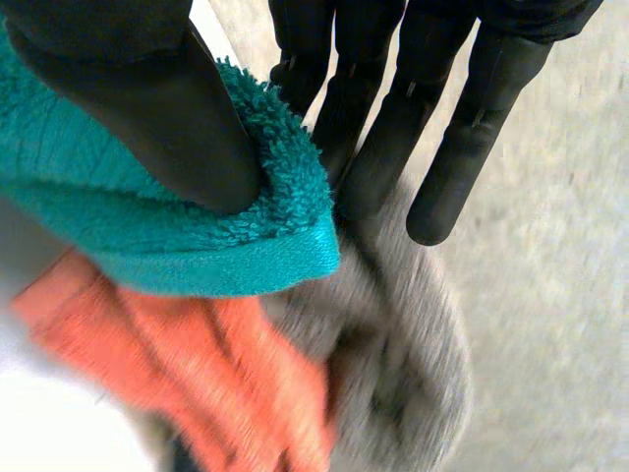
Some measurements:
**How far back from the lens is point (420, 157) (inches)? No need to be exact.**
23 in

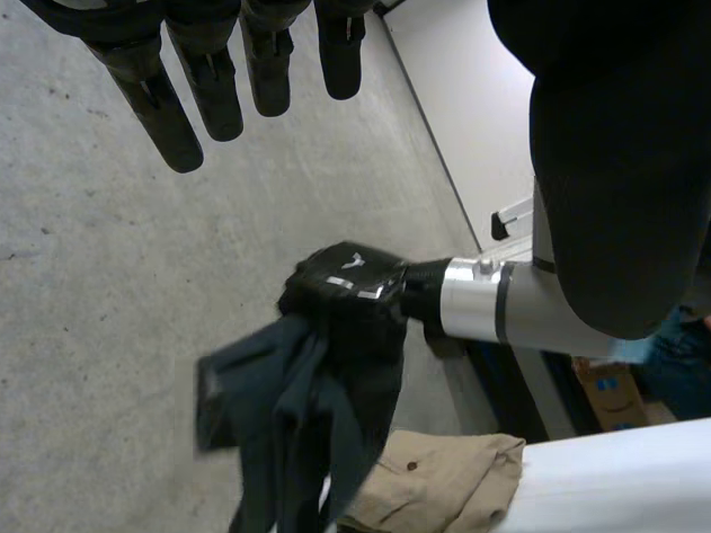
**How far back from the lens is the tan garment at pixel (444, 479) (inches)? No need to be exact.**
23 in

